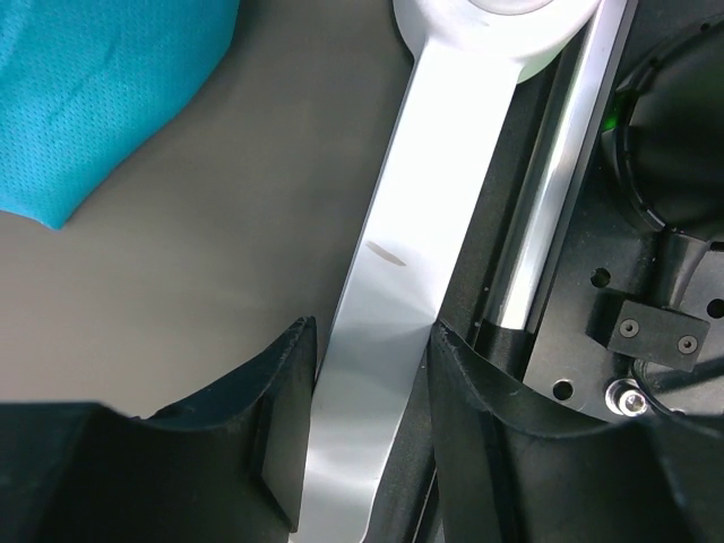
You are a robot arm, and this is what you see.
At what distance from the camera does the teal cloth at [102, 79] appear? Roughly is fine. Spell it out.
=> one hundred seventeen millimetres
How far is the teal cloth at [102, 79] located from point [566, 287]? Roughly is fine. Spell it out.
=> one hundred fifty millimetres
What is the depth value of point [596, 317]? Roughly is fine. Spell it out.
=> one hundred forty-six millimetres
